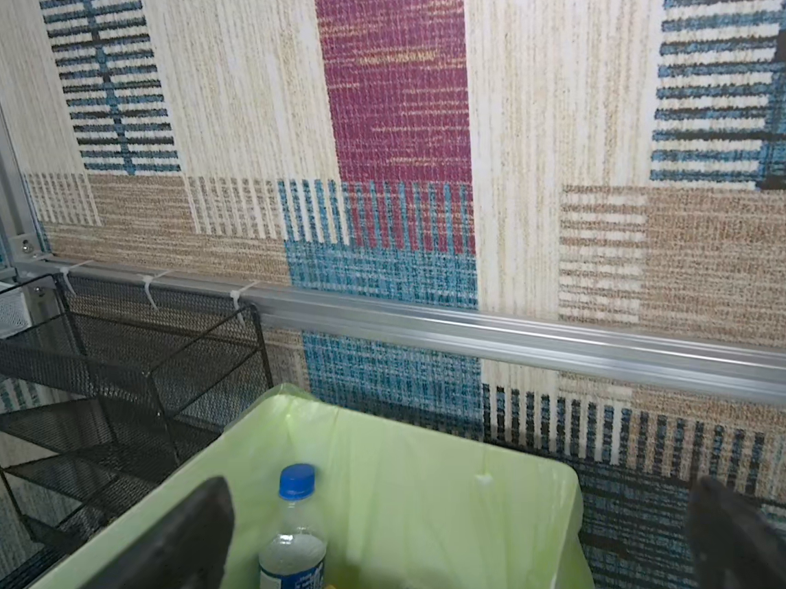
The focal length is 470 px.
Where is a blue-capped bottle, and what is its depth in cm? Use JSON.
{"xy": [293, 556], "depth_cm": 40.3}
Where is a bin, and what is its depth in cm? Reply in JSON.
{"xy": [449, 513], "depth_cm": 38.4}
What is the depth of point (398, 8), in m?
0.368
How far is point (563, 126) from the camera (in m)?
0.355
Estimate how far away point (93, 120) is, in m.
0.524
